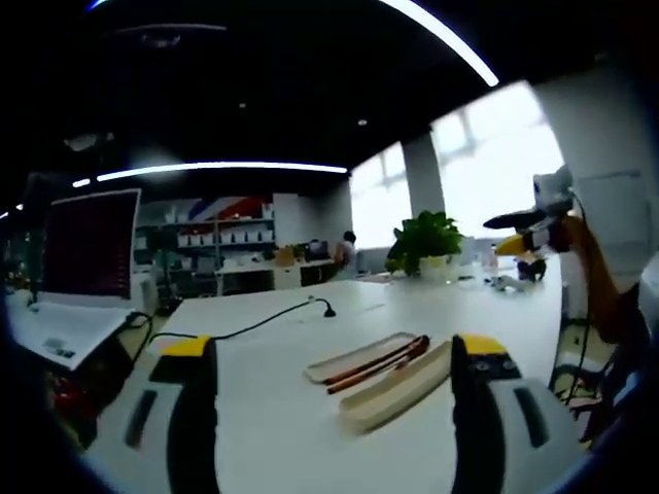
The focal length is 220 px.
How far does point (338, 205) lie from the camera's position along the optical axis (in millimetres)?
5056

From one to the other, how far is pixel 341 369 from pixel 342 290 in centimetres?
73.4

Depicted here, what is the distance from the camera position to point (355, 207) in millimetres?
4490

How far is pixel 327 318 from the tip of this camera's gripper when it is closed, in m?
0.53

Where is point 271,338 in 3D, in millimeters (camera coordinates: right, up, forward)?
(-157, -230, 474)

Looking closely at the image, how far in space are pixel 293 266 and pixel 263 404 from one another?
2.89 metres

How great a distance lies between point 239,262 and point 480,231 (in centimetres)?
337.7

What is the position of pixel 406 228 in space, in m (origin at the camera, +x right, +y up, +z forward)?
(0.371, 0.079, 1.086)

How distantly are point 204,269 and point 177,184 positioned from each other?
219.6 centimetres

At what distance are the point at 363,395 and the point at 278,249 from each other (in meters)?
3.04

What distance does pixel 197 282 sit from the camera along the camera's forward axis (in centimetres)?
383.9

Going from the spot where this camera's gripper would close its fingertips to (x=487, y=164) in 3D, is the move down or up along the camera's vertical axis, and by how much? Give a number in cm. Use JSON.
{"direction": "up", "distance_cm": 100.9}

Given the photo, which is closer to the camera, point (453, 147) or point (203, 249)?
point (453, 147)

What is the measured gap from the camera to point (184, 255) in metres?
3.99

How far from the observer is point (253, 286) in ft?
11.18

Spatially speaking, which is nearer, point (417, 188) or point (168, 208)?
point (417, 188)

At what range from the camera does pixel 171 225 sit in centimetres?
390.0

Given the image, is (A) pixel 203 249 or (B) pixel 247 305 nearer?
(B) pixel 247 305

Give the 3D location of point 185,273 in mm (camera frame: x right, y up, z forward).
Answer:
(-3221, -630, 3789)

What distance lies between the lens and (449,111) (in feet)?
7.27

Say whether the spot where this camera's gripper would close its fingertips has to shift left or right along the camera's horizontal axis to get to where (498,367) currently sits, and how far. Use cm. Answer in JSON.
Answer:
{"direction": "right", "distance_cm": 7.2}

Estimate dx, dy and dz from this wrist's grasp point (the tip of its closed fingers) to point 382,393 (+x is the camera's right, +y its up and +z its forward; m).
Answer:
(0.068, -0.158, 0.117)

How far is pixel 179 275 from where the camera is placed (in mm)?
3714

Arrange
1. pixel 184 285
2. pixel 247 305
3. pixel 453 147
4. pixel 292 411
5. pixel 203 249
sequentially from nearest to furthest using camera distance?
pixel 292 411 < pixel 247 305 < pixel 453 147 < pixel 184 285 < pixel 203 249

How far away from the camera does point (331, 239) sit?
17.684ft

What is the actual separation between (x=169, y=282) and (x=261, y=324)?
4572 mm

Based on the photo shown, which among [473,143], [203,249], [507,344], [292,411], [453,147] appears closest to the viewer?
[292,411]
